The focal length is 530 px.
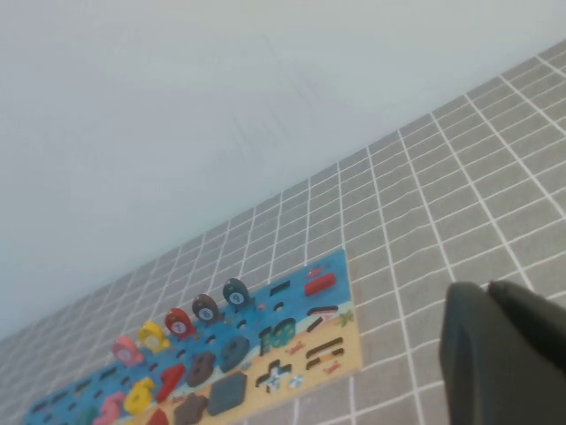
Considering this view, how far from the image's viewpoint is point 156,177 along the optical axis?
809mm

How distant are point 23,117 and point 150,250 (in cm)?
27.3

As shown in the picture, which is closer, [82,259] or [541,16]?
[541,16]

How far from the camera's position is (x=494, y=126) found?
0.605 metres

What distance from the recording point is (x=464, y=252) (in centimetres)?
45.4

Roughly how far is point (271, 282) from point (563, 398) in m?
0.540

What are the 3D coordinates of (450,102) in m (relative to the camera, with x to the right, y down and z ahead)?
(0.237, -0.158, 0.729)

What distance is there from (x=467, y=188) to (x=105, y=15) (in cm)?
49.3

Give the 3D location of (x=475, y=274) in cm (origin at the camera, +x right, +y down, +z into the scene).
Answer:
(15.8, 4.4, 42.6)

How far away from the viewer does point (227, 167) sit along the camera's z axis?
0.799 meters

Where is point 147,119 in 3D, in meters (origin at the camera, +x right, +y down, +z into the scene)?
(-0.182, -0.140, 0.760)

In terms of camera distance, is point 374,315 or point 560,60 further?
point 560,60

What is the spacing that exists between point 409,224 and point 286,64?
300 millimetres

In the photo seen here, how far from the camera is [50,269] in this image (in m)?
0.901

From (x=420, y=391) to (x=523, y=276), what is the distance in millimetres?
116

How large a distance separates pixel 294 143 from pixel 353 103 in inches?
3.96

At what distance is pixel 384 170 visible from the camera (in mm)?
679

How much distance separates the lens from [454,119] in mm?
681

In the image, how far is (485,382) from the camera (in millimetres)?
75

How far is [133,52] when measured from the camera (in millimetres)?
712

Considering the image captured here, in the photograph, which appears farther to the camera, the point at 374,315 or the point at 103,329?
the point at 103,329

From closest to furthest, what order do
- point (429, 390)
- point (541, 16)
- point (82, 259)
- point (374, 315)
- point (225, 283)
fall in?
point (429, 390), point (374, 315), point (225, 283), point (541, 16), point (82, 259)

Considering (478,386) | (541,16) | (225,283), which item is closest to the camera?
(478,386)
